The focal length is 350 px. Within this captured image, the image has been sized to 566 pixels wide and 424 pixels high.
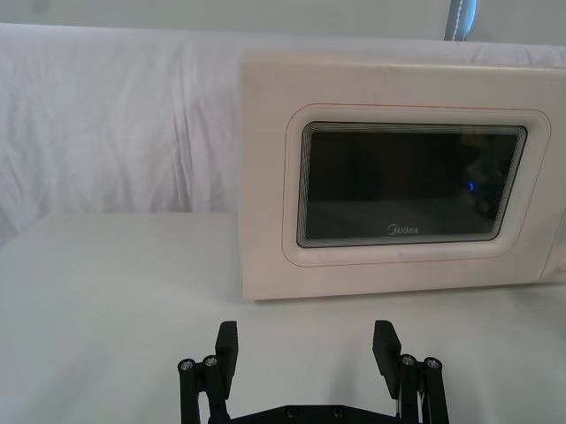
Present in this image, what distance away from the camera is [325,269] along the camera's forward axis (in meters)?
0.36

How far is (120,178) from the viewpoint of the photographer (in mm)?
673

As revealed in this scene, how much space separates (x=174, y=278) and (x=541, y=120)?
0.44 metres

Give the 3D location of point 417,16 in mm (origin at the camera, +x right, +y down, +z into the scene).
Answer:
(323, -479, 846)

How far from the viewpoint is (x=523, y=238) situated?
389mm

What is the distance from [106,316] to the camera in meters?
0.37

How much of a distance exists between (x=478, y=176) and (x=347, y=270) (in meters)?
0.17

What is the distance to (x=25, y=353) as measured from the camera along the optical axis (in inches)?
12.63

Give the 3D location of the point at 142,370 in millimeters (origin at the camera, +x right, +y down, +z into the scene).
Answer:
(-126, 140, 306)

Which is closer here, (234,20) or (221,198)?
(221,198)

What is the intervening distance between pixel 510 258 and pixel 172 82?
582 mm

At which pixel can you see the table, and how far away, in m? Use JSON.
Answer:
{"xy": [105, 283], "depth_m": 0.427}

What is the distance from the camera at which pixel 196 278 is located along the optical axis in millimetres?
440

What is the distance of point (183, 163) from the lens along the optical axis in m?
0.67

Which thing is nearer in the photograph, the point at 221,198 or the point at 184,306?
the point at 184,306

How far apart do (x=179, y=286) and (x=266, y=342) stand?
14.3cm

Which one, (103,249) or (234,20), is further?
(234,20)

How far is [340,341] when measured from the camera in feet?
1.11
